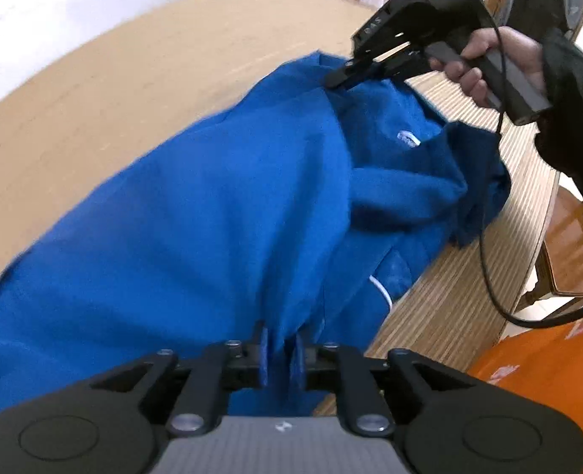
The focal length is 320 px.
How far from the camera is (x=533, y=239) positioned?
285 mm

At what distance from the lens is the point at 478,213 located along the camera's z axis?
253 mm

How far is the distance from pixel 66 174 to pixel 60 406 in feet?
1.111

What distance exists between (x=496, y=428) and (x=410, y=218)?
200 mm

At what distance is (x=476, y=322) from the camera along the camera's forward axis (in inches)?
9.25

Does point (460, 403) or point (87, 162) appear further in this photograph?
point (87, 162)

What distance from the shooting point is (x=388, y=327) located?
0.231 metres

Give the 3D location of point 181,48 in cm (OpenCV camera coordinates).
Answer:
(-17.8, -31.4, 43.1)

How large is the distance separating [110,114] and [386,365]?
1.385 feet

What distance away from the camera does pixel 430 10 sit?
0.676 ft

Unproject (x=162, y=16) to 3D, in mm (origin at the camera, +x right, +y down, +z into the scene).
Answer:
(-269, -473, 508)

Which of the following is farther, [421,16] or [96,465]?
[421,16]

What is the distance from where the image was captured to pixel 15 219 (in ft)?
0.857

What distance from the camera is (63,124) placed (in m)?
0.338

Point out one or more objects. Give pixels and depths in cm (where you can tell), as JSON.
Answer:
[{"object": "desk", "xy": [71, 92], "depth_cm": 37.5}, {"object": "blue jacket", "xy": [207, 215]}]

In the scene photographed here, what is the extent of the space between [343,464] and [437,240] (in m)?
0.235

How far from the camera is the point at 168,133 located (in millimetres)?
326

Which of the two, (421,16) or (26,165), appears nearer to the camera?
(421,16)
